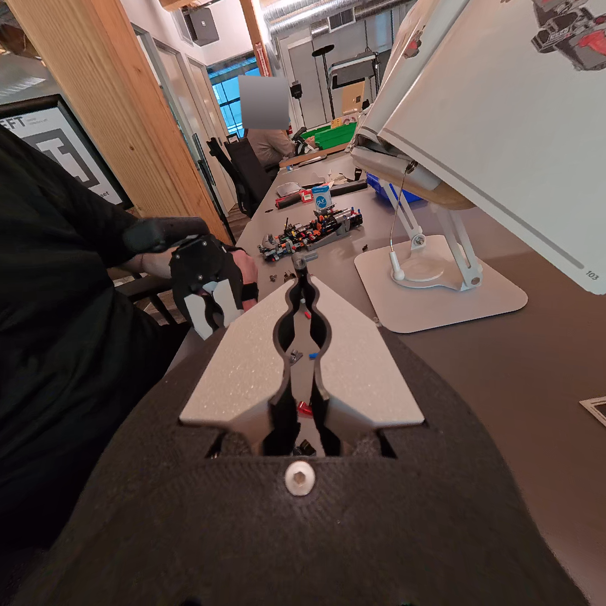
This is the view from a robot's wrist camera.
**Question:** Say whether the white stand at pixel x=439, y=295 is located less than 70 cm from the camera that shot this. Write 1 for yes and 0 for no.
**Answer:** 1

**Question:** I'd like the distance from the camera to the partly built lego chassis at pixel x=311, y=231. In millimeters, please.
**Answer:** 590 mm.

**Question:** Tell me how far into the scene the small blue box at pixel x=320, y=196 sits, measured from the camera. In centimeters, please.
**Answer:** 71.0 cm.

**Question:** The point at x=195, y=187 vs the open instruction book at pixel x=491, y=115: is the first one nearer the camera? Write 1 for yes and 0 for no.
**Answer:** 0

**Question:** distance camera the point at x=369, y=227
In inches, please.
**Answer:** 22.7 in.

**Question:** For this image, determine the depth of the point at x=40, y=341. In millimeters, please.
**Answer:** 266 mm.

